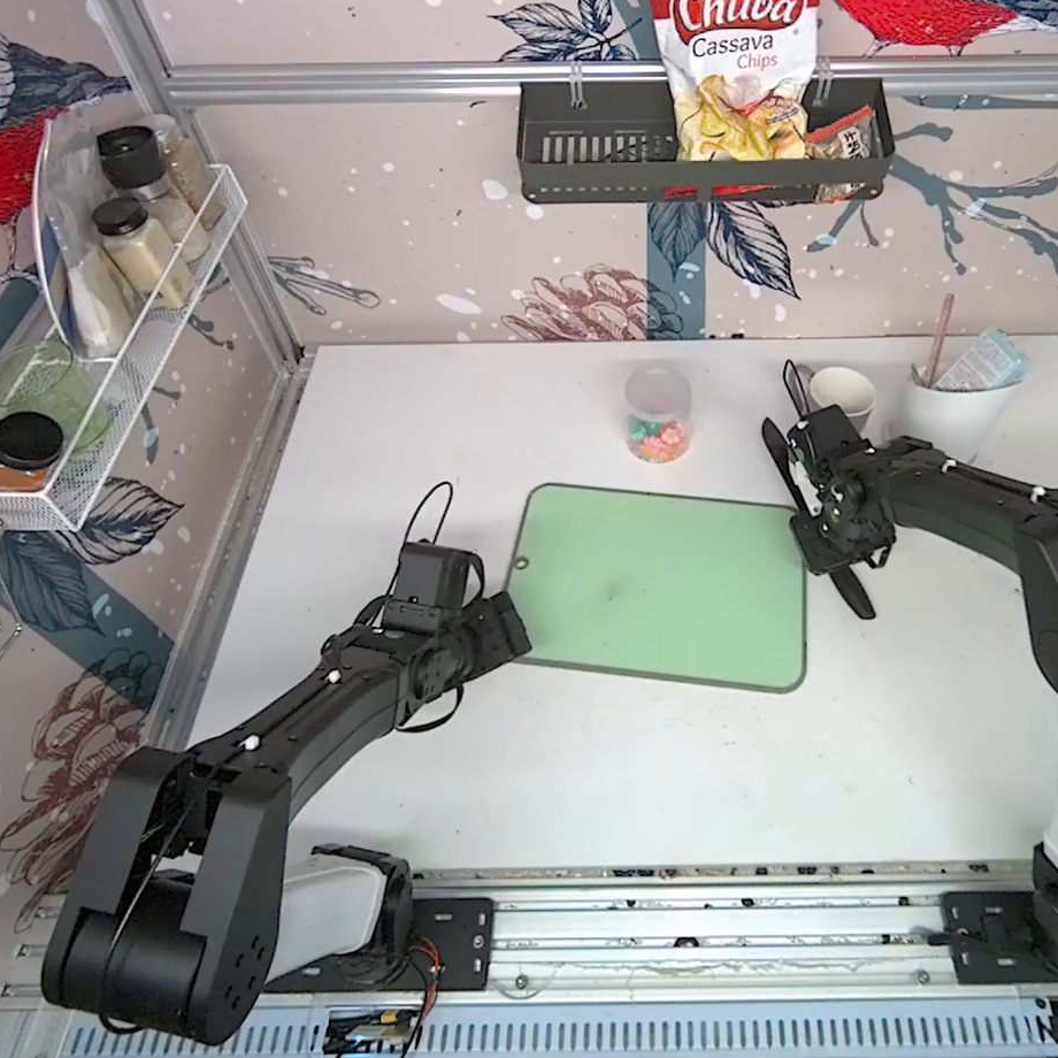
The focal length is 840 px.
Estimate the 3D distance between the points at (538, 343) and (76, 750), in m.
0.73
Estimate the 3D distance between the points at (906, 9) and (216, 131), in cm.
81.4
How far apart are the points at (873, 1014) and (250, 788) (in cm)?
58.0
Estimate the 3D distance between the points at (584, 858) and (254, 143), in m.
0.90
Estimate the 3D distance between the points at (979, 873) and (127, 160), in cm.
106.8
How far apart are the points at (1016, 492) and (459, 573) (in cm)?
46.6
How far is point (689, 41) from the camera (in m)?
0.82
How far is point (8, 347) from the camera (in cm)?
73.3
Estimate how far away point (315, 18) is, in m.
0.92
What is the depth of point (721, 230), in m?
1.16
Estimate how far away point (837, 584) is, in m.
0.96
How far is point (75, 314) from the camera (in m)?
0.70
